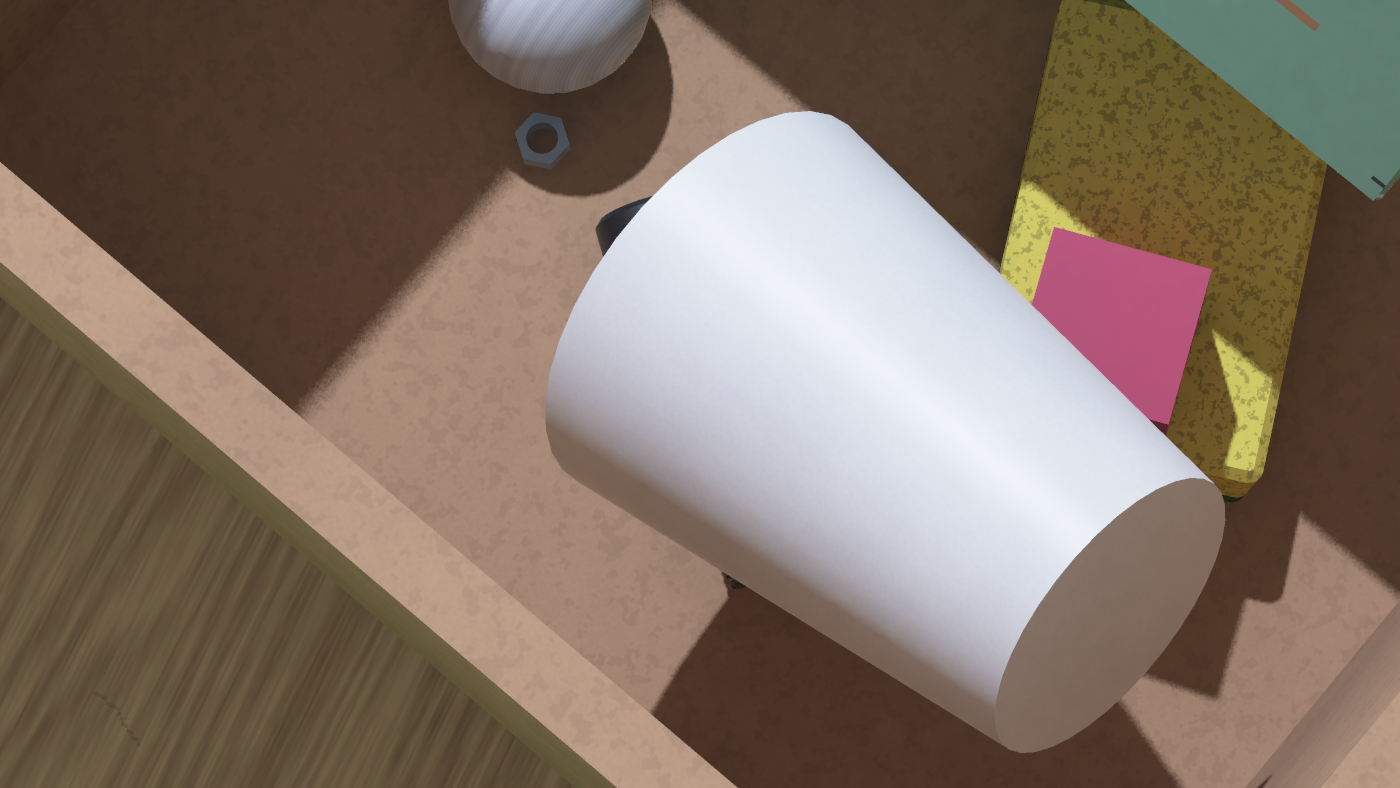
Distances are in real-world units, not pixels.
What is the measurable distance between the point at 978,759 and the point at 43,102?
0.226m

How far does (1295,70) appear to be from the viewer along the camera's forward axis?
68.7cm

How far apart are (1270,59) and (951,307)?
7.3 centimetres

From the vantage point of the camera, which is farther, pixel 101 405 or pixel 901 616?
pixel 101 405

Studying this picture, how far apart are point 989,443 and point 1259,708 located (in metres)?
0.139

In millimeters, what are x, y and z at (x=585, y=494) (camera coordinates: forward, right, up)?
(778, -22, -20)

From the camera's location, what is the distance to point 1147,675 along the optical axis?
2.529 ft

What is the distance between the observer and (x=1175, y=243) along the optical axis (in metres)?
0.755

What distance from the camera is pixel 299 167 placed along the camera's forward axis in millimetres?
789

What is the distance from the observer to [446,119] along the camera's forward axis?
79.1 cm

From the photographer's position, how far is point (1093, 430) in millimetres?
660

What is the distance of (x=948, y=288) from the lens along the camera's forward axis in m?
0.676

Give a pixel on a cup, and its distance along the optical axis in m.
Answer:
(880, 435), 0.661 m

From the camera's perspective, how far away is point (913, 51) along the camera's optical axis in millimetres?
792

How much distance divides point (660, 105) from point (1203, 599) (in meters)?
0.145

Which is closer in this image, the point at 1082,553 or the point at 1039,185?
the point at 1082,553

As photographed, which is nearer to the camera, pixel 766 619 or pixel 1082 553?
pixel 1082 553

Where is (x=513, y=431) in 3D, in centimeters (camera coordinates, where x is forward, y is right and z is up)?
(78.0, -3.7, -0.7)
